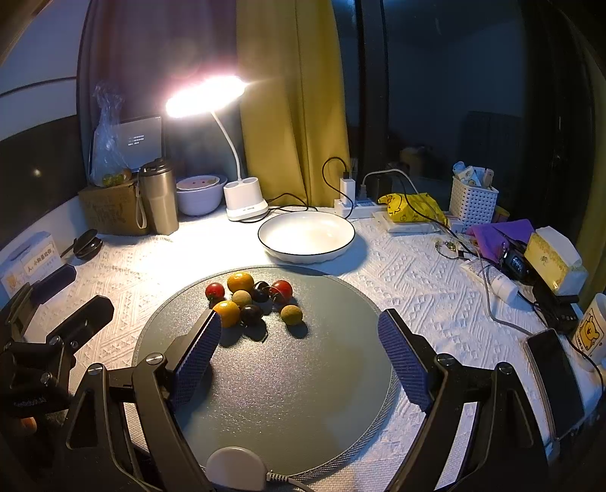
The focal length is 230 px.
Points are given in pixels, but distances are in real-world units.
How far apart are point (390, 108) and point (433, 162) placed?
0.656 ft

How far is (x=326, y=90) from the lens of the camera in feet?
1.363

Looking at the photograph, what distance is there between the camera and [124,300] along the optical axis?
291 millimetres

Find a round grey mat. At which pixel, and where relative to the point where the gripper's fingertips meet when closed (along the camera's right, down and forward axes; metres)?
(303, 379), offset (0.003, 0.092, 0.075)

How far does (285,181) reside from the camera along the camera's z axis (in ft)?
1.897

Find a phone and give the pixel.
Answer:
(557, 379)

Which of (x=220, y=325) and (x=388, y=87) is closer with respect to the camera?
(x=220, y=325)

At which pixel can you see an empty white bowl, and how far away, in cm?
[307,237], 44.8 cm

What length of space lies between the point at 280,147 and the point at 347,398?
1.677ft

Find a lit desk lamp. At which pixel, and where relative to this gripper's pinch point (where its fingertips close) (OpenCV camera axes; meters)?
[242,201], offset (-0.140, -0.152, 0.427)

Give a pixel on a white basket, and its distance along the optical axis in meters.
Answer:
(474,197), 0.395 meters

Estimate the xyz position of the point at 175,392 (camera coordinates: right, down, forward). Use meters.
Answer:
(-0.042, 0.050, 0.061)

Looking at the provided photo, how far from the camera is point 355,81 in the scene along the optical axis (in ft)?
1.535

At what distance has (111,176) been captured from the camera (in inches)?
15.86

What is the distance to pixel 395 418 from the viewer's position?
0.522ft

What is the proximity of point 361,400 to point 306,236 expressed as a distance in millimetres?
318

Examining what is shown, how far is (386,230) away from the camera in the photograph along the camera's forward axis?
0.464m

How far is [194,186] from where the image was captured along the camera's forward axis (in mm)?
581

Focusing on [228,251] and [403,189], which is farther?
[403,189]

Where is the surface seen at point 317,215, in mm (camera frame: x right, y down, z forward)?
(39, -69, 489)

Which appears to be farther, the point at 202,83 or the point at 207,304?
the point at 202,83

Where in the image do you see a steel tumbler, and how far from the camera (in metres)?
(159, 201), 0.427 metres

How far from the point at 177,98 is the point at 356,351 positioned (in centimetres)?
48.8
